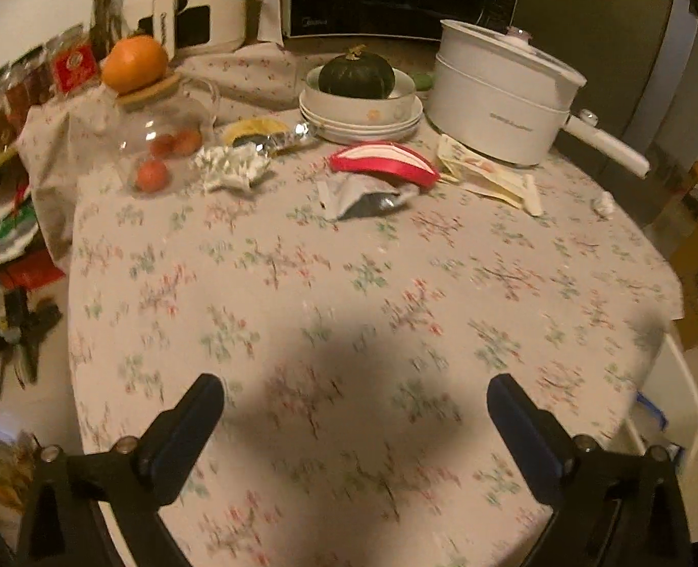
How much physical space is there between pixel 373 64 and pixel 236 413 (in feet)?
1.337

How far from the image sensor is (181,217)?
0.293m

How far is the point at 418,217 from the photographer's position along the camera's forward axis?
31.8 cm

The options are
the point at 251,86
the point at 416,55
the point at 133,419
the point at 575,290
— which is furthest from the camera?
the point at 416,55

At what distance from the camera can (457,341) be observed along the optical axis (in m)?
0.238

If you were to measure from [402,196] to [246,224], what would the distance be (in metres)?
0.155

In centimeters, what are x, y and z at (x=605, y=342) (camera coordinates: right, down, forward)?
(26.5, 6.0, 24.0)

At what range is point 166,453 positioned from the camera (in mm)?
66

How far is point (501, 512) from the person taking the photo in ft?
0.515

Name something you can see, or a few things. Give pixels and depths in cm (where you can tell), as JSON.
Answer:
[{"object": "glass jar", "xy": [164, 132]}, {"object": "grey wrapper", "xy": [363, 199], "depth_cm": 29.7}, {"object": "small white paper wad", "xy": [605, 205], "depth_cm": 34.8}, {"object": "flowered tablecloth", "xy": [347, 295], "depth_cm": 25.6}, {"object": "crumpled foil ball", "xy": [230, 168], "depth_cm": 28.8}, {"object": "white pot", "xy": [500, 102], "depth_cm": 32.2}]

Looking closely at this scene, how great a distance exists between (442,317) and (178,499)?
0.247 metres

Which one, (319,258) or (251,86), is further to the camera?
(251,86)

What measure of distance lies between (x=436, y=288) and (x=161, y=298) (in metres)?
0.241

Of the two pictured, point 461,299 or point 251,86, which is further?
point 251,86

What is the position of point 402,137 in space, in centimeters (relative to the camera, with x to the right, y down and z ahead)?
(7.0, -19.4, 38.1)

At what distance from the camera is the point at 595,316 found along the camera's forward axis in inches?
10.15

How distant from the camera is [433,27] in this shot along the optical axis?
399mm

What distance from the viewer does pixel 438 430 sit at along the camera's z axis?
0.643ft
